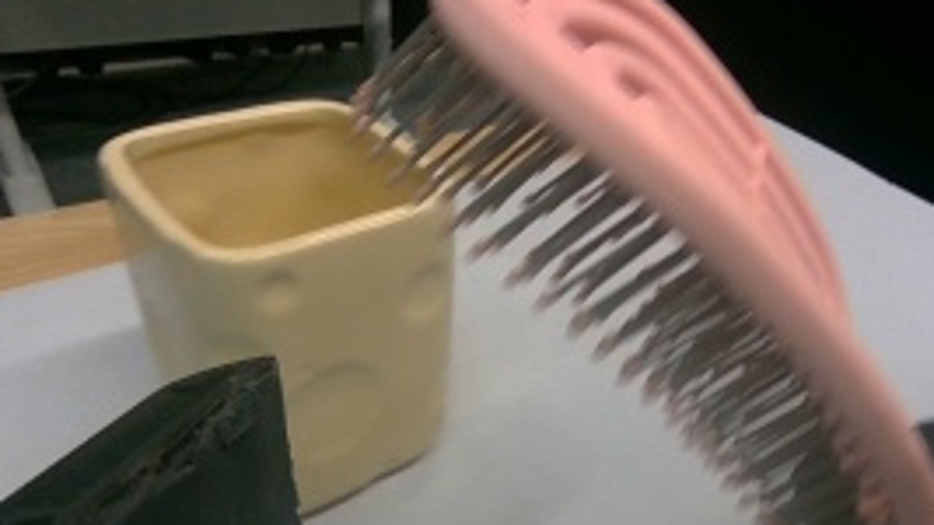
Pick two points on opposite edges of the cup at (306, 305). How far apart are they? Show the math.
Physical span: about 13.0 cm
Opposite edges: (244, 110), (363, 484)
Span in the image = sqrt((363 - 244)^2 + (484 - 110)^2) = 392 px
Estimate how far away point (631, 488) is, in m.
0.295
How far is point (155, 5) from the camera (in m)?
1.430
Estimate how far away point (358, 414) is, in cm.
24.3
